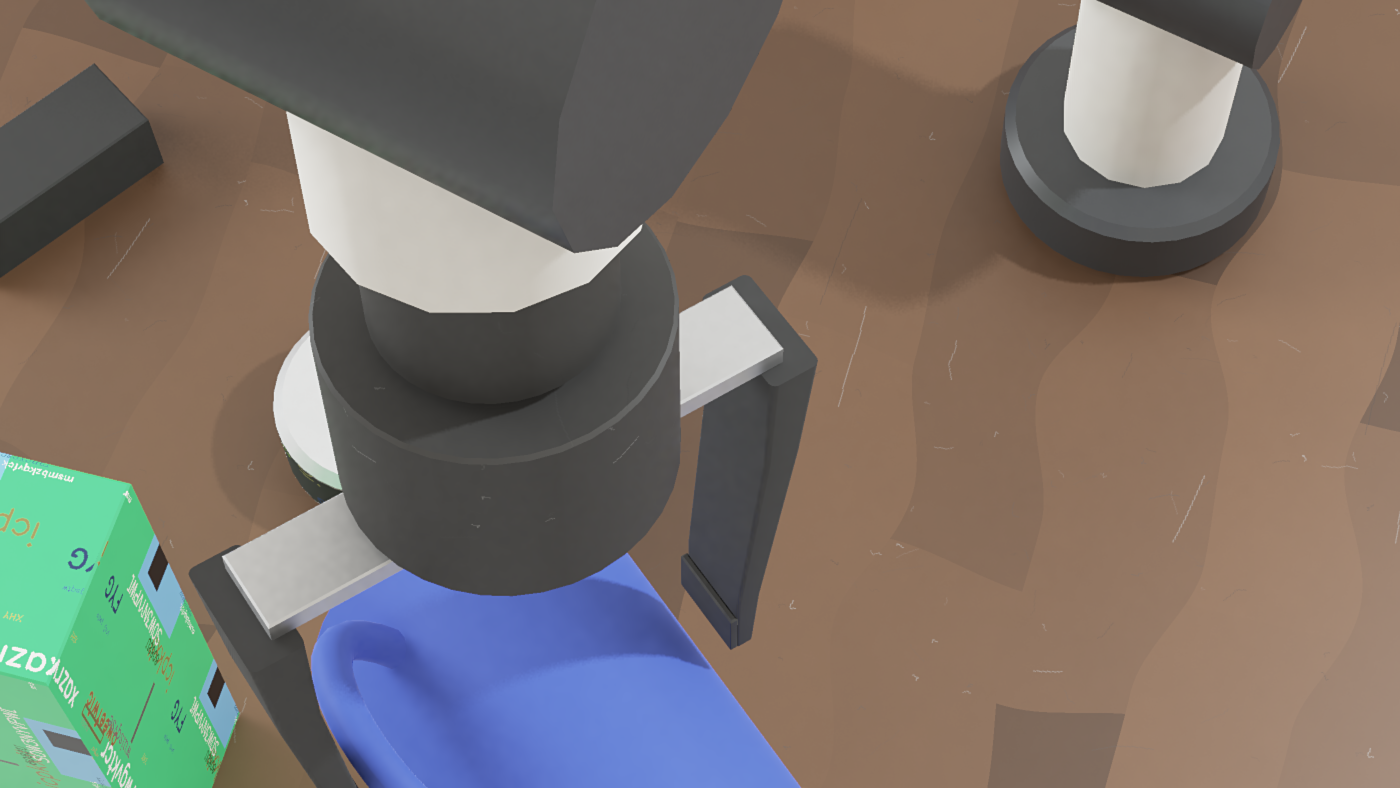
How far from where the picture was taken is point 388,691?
2.215 ft

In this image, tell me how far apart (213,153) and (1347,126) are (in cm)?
47.4

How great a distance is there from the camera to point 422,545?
0.536 meters

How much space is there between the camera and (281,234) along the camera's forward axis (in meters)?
1.114

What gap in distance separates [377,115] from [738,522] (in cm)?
24.8

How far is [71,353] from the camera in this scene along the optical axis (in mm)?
1090

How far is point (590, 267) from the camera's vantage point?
1.547 feet

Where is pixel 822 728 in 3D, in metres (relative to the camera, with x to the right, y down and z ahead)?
(0.046, 0.125, 1.007)

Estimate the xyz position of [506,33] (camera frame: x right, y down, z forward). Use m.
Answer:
(-0.028, -0.052, 0.386)

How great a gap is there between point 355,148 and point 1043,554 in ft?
2.085

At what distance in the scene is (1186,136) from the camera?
3.428 feet

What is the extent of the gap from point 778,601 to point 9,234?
345 mm

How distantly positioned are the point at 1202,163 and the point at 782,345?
0.525 meters

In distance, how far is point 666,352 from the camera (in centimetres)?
51.8

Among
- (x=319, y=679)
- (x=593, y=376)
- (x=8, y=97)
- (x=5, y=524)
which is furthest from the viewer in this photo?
(x=8, y=97)

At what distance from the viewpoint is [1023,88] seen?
1097 mm

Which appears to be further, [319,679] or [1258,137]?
[1258,137]

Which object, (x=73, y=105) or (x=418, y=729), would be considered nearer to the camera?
(x=418, y=729)

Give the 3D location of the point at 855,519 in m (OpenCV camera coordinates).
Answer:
(0.060, 0.049, 1.047)

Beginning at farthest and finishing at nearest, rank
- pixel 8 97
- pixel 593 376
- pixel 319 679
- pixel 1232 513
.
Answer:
pixel 8 97 > pixel 1232 513 > pixel 319 679 > pixel 593 376

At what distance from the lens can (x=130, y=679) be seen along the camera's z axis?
883 mm

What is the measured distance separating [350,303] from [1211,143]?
1.995 ft
